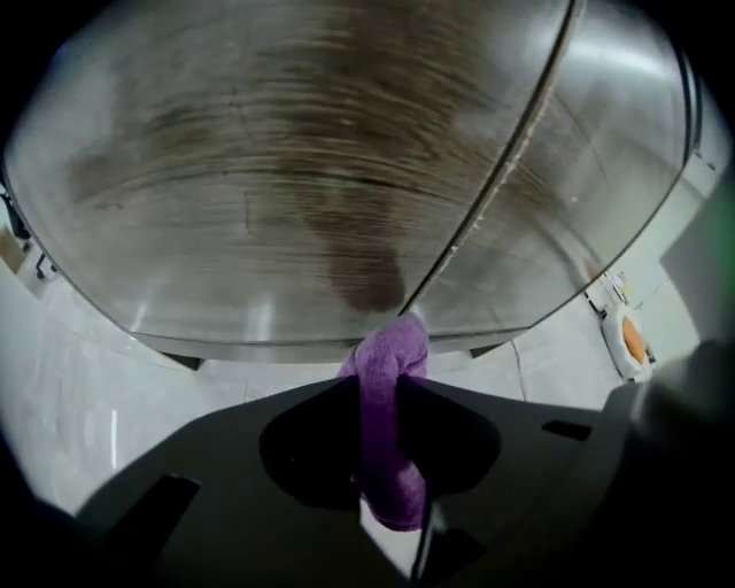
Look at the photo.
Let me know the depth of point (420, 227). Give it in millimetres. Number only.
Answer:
81
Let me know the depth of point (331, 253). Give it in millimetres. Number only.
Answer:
87
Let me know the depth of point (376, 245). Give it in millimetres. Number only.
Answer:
86
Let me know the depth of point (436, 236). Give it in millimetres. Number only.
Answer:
87
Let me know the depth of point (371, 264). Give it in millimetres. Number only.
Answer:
99
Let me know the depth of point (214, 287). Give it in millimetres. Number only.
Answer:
98
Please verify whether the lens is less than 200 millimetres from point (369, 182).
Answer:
yes
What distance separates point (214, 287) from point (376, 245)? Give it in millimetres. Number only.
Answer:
115
